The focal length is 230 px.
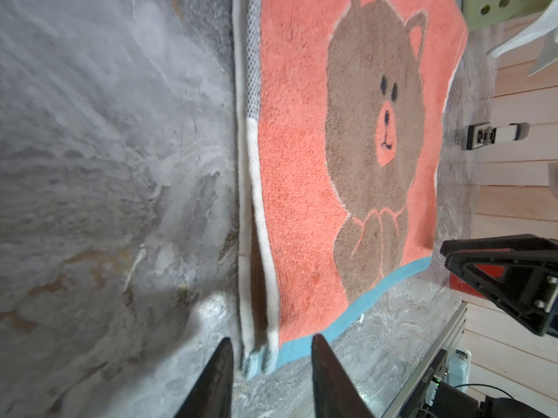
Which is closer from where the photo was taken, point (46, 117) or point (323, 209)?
point (46, 117)

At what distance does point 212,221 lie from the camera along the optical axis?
0.329 feet

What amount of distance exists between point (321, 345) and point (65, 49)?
0.384ft

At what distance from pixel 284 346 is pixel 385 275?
123 mm

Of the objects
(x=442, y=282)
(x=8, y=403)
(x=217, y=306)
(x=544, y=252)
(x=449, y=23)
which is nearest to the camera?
(x=8, y=403)

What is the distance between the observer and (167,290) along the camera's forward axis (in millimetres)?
90

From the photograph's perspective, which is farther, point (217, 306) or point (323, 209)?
point (323, 209)

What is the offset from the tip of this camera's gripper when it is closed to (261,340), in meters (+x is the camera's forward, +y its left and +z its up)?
(0.029, 0.006, -0.012)

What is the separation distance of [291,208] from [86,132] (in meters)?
0.083

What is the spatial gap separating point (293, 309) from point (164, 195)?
0.082m

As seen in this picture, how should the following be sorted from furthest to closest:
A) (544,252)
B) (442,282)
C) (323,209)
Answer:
1. (442,282)
2. (544,252)
3. (323,209)

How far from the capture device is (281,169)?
112 millimetres

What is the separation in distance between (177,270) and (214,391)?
0.043m

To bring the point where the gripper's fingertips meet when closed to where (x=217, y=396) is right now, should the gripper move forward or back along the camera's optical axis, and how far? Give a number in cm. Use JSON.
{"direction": "back", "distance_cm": 2.6}

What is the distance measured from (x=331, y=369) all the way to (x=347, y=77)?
0.135m

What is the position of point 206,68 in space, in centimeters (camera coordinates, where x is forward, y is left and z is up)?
(9.2, 2.8, 5.1)

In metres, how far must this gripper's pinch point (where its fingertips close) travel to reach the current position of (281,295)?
0.027

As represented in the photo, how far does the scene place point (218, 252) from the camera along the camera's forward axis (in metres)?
0.104

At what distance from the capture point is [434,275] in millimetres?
362

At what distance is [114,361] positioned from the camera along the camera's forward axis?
0.080 m

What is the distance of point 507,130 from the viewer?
39.2 cm

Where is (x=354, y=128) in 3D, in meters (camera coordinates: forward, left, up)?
(0.146, -0.046, 0.046)

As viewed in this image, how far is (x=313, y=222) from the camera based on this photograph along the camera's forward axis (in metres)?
0.128

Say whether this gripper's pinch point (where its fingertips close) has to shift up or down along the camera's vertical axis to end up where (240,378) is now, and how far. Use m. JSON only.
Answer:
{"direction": "down", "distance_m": 0.030}

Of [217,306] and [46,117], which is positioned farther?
[217,306]

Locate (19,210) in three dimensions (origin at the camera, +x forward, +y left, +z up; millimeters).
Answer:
(61, 71, 0)

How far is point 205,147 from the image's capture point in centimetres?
9.5
